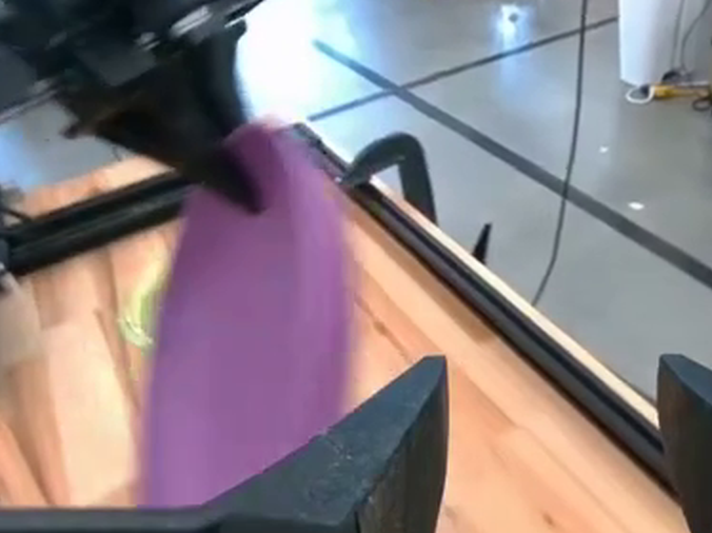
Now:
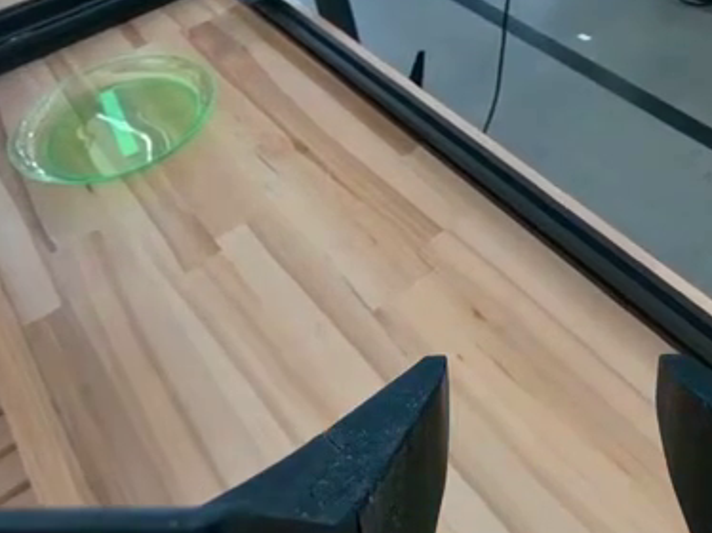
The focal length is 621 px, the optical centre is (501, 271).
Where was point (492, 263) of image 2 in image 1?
[563, 464]
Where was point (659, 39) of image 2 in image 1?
[709, 211]
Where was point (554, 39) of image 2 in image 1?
[610, 207]
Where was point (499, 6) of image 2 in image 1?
[560, 176]
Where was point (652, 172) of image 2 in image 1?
[703, 341]
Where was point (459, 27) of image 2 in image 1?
[518, 192]
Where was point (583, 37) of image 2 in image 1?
[636, 205]
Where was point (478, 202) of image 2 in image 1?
[550, 398]
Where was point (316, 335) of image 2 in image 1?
hidden
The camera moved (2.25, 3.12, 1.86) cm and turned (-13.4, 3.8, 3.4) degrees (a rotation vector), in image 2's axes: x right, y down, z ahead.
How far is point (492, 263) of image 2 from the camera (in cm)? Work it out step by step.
Match in image 1: (563, 464)
Lens distortion: small
Corrected for the turn = (563, 464) rotated by (13.4, -3.8, -3.4) degrees = (526, 310)
Shift in y = 310 - 263 = 47 px
Pixels from centre = 310 - 271 = 39 px
Depth = (focal length * move down - pixels from centre * move ahead) / shift = (621 * 3.12 - 39 * 1.86) / 47 = (1937.52 - 72.54) / 47 = 1864.98 / 47 = 39.7 cm
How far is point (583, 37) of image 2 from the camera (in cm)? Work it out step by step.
Match in image 1: (636, 205)
Lens distortion: small
Corrected for the turn = (636, 205) rotated by (13.4, -3.8, -3.4) degrees = (591, 46)
Shift in y = 46 - 37 = 9 px, too small to triangulate
Depth by eye: about 200.1 cm
